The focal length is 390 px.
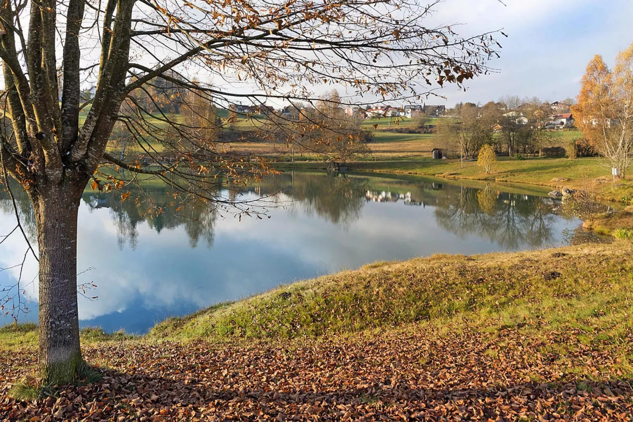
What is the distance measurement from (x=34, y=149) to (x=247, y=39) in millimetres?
2652

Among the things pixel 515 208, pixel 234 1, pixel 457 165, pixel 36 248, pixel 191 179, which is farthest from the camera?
pixel 457 165

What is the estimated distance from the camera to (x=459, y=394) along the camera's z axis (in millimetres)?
4438

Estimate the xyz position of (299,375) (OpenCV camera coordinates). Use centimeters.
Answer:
(-24, 237, 559)

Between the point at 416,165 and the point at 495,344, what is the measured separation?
55.7 m

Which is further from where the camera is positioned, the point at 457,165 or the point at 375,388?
the point at 457,165

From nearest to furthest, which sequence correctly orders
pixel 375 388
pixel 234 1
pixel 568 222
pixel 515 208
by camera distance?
pixel 234 1, pixel 375 388, pixel 568 222, pixel 515 208

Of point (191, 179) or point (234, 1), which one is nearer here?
point (234, 1)

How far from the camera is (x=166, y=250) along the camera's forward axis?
1952 cm

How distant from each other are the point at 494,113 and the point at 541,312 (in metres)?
55.8

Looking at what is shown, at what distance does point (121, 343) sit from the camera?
858cm

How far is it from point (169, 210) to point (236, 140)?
23902 millimetres

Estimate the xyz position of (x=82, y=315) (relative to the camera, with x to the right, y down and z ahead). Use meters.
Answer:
(-7.71, 3.43, 12.77)

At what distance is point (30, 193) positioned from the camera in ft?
14.5

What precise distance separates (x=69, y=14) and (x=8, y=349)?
7.50 metres

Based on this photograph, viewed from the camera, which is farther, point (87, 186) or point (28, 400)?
point (87, 186)

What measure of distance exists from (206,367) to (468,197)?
34823 millimetres

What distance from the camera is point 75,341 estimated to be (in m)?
4.55

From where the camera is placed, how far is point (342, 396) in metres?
4.64

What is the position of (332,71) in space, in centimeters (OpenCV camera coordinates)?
(20, -171, 475)

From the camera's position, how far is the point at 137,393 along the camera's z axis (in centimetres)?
446

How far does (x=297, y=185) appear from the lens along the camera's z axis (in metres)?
43.2

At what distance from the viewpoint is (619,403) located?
390cm
